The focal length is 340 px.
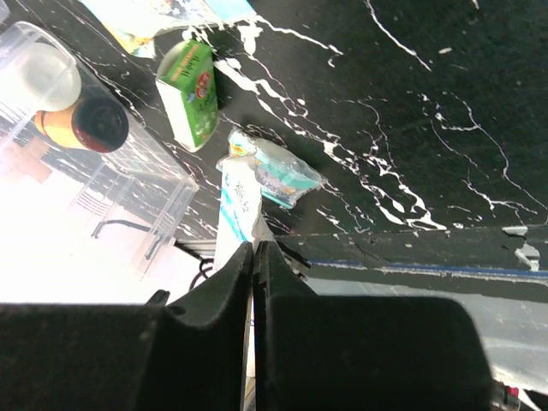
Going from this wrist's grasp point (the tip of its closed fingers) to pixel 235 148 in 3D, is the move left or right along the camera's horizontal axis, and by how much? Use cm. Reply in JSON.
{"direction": "left", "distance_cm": 2.0}

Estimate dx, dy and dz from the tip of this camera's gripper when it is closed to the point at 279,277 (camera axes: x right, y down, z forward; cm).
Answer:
(1.0, 0.3, -5.3)

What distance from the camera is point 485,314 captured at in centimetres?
3.3

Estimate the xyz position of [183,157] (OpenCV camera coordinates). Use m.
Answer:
(-0.089, -0.050, 0.331)

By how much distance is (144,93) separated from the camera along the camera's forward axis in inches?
10.07

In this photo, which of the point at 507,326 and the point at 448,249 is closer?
the point at 448,249

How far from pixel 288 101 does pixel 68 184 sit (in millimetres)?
192

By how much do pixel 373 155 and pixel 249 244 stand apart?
0.357 ft

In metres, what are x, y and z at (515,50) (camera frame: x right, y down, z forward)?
(0.088, -0.057, 0.121)

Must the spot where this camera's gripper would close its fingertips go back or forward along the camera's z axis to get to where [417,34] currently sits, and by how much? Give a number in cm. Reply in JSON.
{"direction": "back", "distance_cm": 1.9}

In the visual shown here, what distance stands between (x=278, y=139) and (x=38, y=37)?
0.18 m

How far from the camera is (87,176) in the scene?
28.3 cm

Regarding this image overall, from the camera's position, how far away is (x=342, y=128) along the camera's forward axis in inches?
7.77

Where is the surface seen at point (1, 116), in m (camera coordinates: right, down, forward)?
(-0.181, -0.061, 0.220)

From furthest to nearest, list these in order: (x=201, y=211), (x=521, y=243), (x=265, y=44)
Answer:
1. (x=201, y=211)
2. (x=521, y=243)
3. (x=265, y=44)

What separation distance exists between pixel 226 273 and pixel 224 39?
13.1 cm

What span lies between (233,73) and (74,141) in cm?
15.6

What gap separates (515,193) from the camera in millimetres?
184

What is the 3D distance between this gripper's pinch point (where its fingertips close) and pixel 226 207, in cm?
4.4

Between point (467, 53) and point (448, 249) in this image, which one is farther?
point (448, 249)

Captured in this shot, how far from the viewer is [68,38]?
0.23 meters

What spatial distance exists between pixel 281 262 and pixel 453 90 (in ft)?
0.35

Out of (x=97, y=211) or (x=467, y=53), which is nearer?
(x=467, y=53)

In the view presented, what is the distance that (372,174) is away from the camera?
22.5 centimetres

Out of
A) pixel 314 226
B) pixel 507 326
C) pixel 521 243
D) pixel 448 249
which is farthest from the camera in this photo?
pixel 507 326

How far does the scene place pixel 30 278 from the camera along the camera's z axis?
0.62 m

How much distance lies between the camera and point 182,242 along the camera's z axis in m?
0.76
